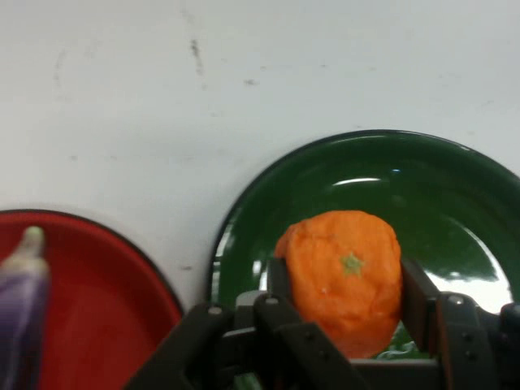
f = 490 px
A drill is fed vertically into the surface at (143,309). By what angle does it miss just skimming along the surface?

roughly 40°

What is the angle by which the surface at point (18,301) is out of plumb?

roughly 73°

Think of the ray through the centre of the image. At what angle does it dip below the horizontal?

roughly 63°

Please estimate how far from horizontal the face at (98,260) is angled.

roughly 55°

